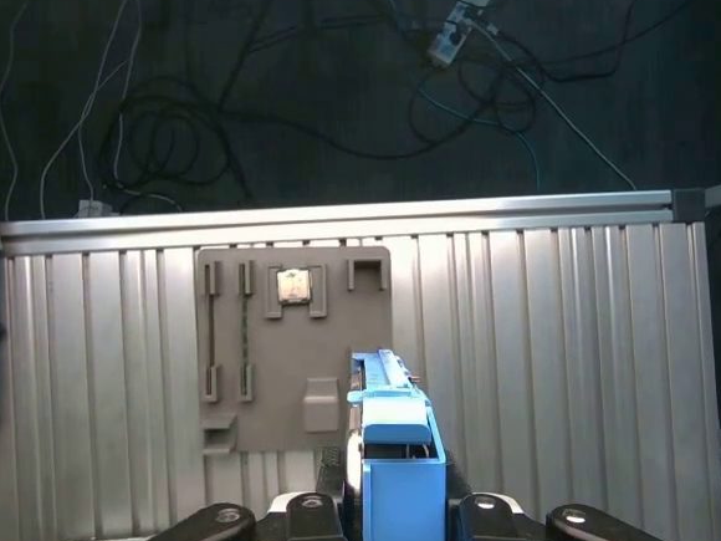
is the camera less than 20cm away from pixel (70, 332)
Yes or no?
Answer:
No.
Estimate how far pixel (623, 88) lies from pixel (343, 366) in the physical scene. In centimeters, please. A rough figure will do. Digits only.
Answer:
137
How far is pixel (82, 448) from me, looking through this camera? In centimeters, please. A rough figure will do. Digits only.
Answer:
52
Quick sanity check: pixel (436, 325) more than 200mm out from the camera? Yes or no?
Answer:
Yes.
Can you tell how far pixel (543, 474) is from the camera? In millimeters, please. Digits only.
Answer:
538
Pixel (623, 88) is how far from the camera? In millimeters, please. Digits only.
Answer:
1447
